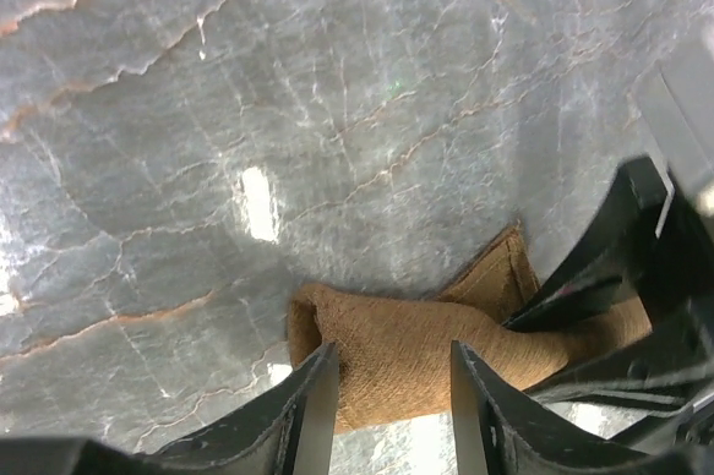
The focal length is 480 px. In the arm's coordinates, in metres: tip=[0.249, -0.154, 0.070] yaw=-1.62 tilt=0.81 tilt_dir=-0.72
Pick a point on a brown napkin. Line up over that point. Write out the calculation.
Brown napkin: pixel (393, 342)
Going straight down, the gripper lands at: (331, 317)
Error right in the picture ≈ 0.020 m
Error up in the picture ≈ -0.010 m
Picture right, in the arm's axes = (cos(yaw), sin(yaw)) = (cos(-1.62), sin(-1.62)) = (-0.049, -0.999)
Picture up, in the arm's axes = (-sin(yaw), cos(yaw)) = (0.999, -0.049)
Move = error right × picture right + error up × picture up = 0.020 × (-0.049, -0.999) + (-0.010) × (0.999, -0.049) = (-0.011, -0.019) m
Target = tip + move = (0.249, -0.154) + (-0.011, -0.019) = (0.238, -0.173) m
Length of the move = √((-0.011)² + (-0.019)²) = 0.022 m
Lined up before moving (within 0.02 m)? 0.022 ≥ 0.02, so no
